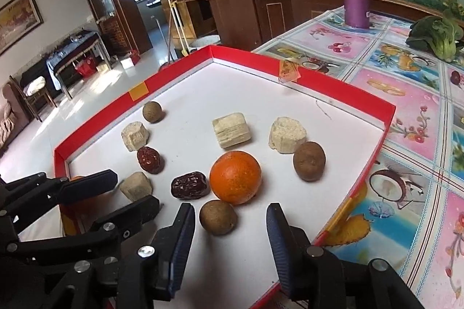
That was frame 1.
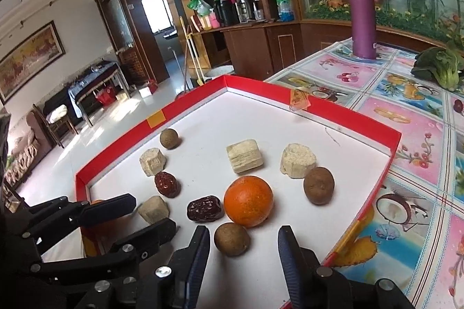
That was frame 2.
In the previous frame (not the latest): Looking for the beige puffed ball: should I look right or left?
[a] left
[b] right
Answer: a
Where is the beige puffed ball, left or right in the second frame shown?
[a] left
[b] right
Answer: a
